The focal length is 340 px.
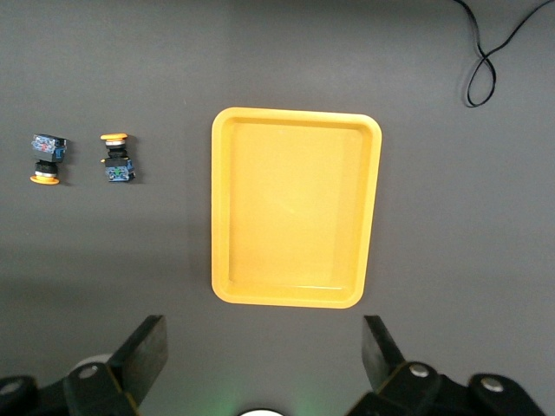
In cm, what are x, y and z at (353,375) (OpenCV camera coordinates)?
(14.5, 32.9, 65.8)

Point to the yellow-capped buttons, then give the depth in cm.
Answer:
(46,156), 54.0 cm

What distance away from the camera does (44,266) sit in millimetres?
615

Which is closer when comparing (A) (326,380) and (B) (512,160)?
(B) (512,160)

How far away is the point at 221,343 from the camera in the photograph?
2.121 feet

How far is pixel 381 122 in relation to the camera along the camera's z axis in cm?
54.4

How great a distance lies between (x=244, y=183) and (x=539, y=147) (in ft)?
1.62

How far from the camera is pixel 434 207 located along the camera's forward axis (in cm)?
57.6

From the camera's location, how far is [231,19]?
0.51 meters

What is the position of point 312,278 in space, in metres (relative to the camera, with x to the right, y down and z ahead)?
(0.059, 0.126, 0.608)

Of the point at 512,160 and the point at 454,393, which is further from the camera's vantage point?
the point at 512,160

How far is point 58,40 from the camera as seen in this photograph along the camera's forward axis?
52.4 cm

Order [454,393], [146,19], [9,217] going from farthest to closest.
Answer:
[9,217]
[146,19]
[454,393]

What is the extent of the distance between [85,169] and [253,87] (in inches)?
12.62

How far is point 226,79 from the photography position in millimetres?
533

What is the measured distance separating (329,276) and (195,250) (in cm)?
24.5

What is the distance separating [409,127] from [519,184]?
0.706 feet

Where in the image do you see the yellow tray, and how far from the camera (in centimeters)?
(295, 121), 53.4 centimeters

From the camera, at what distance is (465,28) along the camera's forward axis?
0.51 meters
